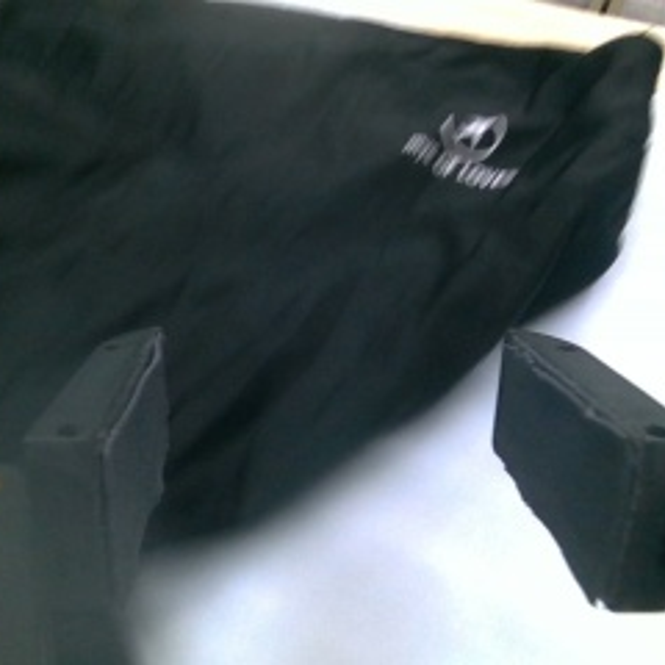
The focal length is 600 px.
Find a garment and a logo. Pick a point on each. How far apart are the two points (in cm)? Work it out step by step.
Garment: at (314, 189), depth ≈ 21.7 cm
Logo: at (464, 145), depth ≈ 22.6 cm
Gap across the image ≈ 6.0 cm
Depth gap = 22.6 - 21.7 = 0.9 cm
Straight-line distance = sqrt(gap across the image^2 + depth gap^2) = sqrt(6.0^2 + 0.9^2) = 6.1 cm
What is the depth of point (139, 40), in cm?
26.9
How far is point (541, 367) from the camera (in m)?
0.09
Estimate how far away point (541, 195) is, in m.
0.20
